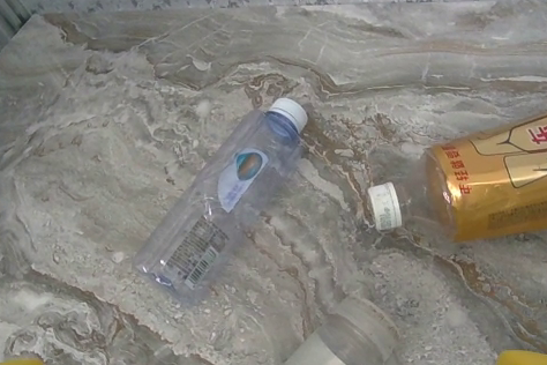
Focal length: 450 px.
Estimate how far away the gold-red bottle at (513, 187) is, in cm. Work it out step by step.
Real size ≈ 6.6 cm
Edges: (496, 129), (526, 231)
Size in pixels = sqrt((526 - 496)^2 + (231 - 129)^2) = 106 px
Depth = focal length * real size / size in pixels = 450 * 6.6 / 106 = 28.0 cm
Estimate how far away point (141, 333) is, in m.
0.333
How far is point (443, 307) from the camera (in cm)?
28.9
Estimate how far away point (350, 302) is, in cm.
26.3
